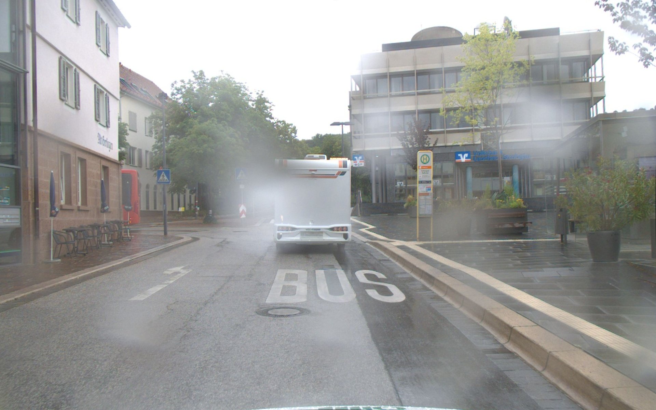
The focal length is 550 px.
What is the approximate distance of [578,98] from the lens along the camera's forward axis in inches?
1896

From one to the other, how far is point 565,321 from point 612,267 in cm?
460

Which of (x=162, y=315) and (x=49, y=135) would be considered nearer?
(x=162, y=315)

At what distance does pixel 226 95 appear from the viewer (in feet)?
156

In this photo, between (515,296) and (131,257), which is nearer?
(515,296)

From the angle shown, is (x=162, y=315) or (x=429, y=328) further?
(x=429, y=328)

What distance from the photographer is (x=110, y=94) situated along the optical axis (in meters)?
21.3

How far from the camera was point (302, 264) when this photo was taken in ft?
43.5

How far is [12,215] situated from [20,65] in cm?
353

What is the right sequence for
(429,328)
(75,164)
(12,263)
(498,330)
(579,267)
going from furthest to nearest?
(429,328) > (75,164) > (12,263) > (579,267) > (498,330)

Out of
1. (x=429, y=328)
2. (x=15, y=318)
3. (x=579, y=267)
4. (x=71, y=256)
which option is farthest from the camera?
(x=429, y=328)

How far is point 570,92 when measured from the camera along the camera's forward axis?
4810 cm

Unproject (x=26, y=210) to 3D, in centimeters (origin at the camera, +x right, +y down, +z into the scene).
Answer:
(-756, 22, 1361)

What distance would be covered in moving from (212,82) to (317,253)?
122ft

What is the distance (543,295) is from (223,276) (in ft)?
20.4

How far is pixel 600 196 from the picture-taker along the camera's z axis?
993 centimetres

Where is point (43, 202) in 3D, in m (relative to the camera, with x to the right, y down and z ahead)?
(-7.60, 0.03, 14.44)

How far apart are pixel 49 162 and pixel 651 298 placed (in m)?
14.3

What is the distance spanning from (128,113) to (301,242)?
3911cm

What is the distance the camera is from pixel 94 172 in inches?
743

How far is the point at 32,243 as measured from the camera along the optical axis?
13.6 m

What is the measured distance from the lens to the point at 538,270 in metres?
9.75

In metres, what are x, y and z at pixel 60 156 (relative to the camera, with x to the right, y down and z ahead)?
(-8.06, -1.27, 16.30)
